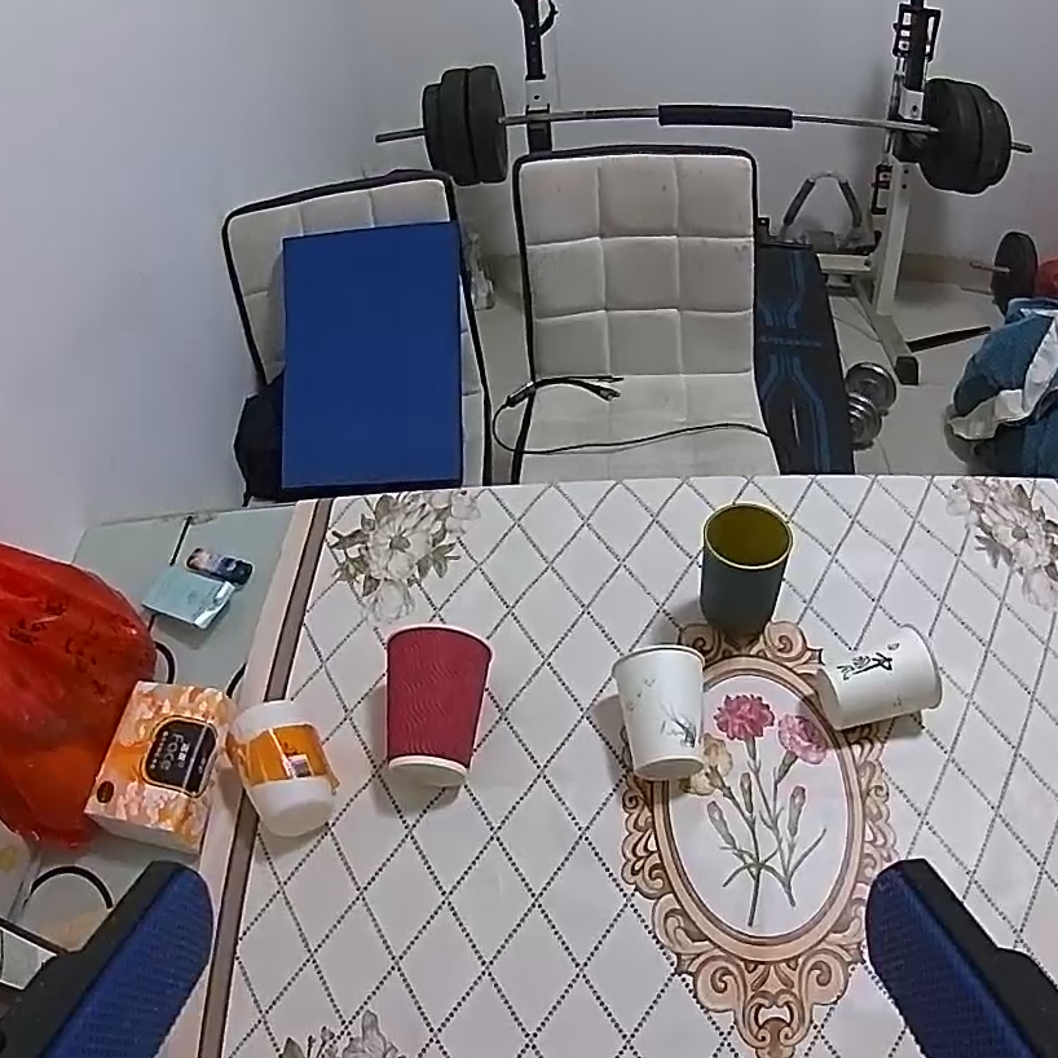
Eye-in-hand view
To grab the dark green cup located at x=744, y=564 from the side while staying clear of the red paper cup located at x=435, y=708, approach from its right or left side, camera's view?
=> Right.
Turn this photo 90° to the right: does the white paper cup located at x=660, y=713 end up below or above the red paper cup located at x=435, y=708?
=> Below.
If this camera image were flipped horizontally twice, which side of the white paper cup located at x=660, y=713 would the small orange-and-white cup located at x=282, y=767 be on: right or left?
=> Left.
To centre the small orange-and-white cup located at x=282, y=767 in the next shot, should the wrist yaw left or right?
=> Left.
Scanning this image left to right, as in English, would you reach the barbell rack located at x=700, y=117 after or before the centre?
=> After.
